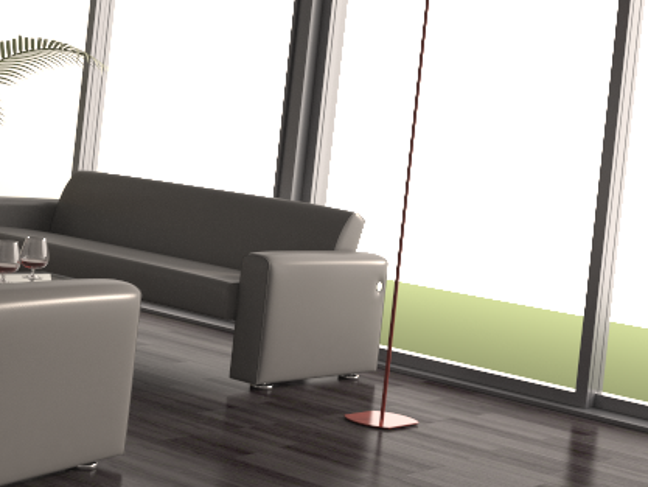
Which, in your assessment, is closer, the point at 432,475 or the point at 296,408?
the point at 432,475

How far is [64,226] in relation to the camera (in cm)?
694

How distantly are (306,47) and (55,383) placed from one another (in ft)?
10.7

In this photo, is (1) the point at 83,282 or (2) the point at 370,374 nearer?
(1) the point at 83,282

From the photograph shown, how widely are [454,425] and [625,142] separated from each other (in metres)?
1.47

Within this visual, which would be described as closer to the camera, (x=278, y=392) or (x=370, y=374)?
(x=278, y=392)

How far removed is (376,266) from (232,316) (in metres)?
0.78

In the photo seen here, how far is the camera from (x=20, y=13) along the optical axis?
930cm

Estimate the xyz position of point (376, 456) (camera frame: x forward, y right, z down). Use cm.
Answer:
(460, 17, 69)

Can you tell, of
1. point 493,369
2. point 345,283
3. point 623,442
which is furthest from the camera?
point 493,369

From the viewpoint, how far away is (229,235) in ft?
20.7

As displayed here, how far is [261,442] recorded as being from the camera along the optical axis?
460 centimetres

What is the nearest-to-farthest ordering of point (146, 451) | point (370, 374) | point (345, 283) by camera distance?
point (146, 451) → point (345, 283) → point (370, 374)

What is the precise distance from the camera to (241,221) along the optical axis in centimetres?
628

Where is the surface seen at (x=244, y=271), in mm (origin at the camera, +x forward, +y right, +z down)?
(5439, -314, 109)

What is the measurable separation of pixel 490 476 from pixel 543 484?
17 centimetres

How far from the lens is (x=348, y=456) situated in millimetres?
4550

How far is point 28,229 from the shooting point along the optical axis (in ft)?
22.3

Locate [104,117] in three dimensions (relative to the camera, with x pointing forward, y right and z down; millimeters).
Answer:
(10070, -1620, -928)

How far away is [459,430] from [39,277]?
1.71 metres

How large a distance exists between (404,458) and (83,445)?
3.98 feet

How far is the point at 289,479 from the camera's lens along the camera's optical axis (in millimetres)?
4160

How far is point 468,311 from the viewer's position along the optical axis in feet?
29.4
